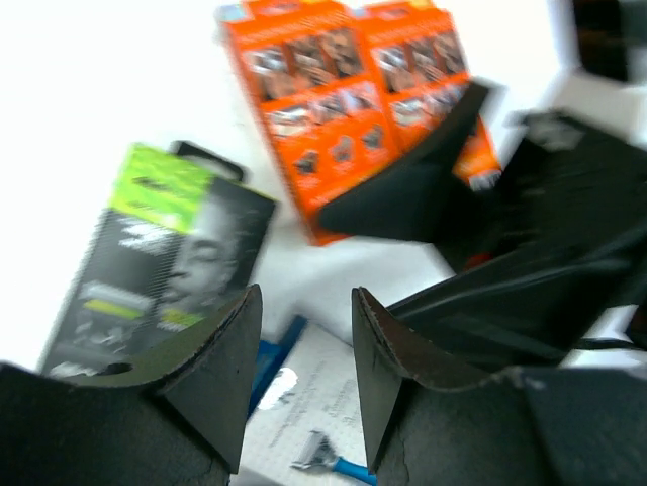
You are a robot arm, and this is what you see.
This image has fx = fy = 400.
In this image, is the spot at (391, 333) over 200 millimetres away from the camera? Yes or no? No.
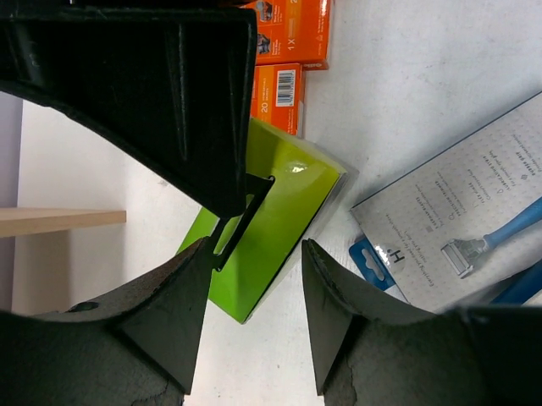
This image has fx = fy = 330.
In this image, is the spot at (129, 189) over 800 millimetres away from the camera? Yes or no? No.
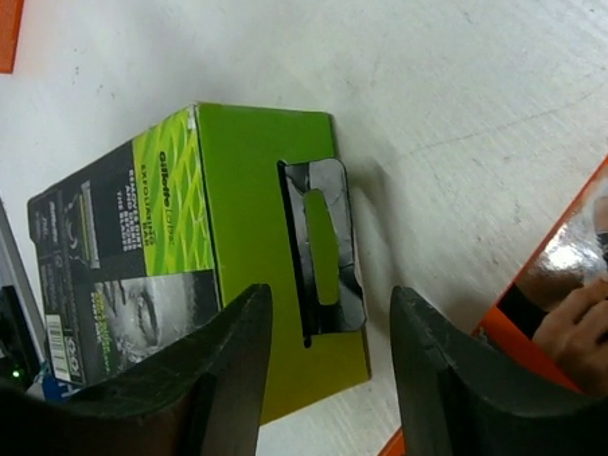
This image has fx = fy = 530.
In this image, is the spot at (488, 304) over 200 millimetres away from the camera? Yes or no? No.
